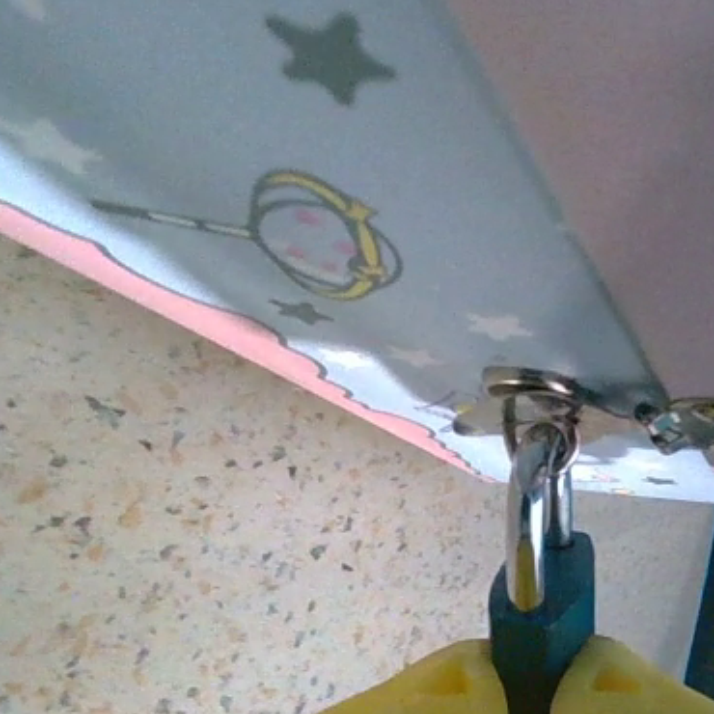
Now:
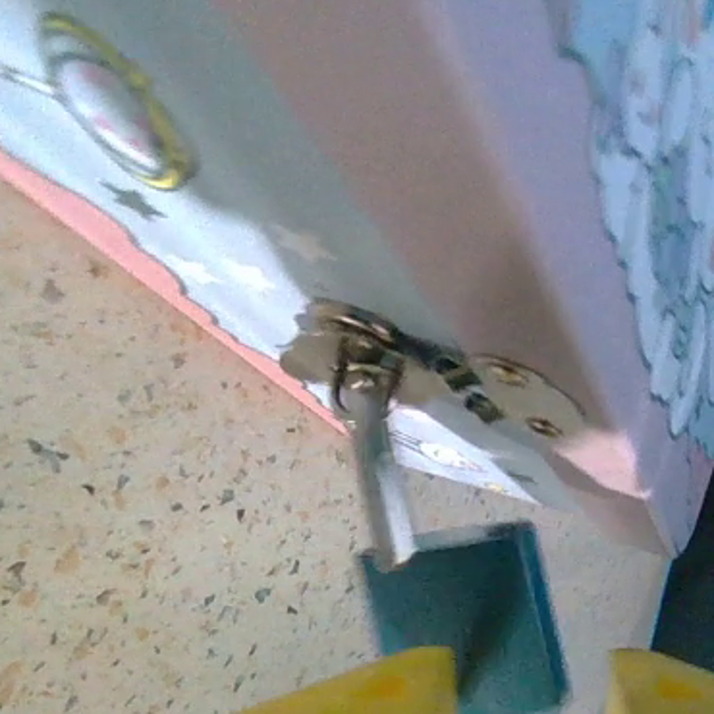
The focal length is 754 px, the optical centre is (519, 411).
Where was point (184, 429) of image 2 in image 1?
[233, 386]
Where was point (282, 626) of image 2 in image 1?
[338, 583]
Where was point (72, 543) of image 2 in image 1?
[133, 498]
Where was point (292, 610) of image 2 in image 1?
[347, 567]
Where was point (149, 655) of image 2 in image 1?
[213, 609]
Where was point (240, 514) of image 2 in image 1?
[292, 471]
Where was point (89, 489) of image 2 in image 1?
[146, 445]
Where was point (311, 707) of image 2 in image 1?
on the gripper
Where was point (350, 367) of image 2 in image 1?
moved
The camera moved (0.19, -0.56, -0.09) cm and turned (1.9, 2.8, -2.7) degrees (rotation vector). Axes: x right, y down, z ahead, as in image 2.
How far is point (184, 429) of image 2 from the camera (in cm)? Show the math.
In image 1: (233, 386)
Lens distortion: small
With the camera's turn undone = (233, 386) rotated by (-1.9, -2.8, 2.7) degrees = (191, 396)
Parallax in y = 396 - 429 = -33 px
Pixels from centre = 396 - 411 = -15 px
Depth = (focal length · move down - pixels from centre · move ahead) / parallax = (754 · (-0.56) - (-15) · (-0.09)) / (-33) = (-422.24 - 1.35) / (-33) = -423.59 / (-33) = 12.8 cm
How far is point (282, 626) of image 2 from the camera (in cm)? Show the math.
In image 1: (338, 583)
Lens distortion: small
With the camera's turn undone = (338, 583) rotated by (-1.9, -2.8, 2.7) degrees = (288, 602)
Parallax in y = 602 - 626 = -24 px
Pixels from centre = 602 - 411 = 191 px
Depth = (focal length · move down - pixels from centre · move ahead) / parallax = (754 · (-0.56) - 191 · (-0.09)) / (-24) = (-422.24 - (-17.19)) / (-24) = -405.05 / (-24) = 16.9 cm
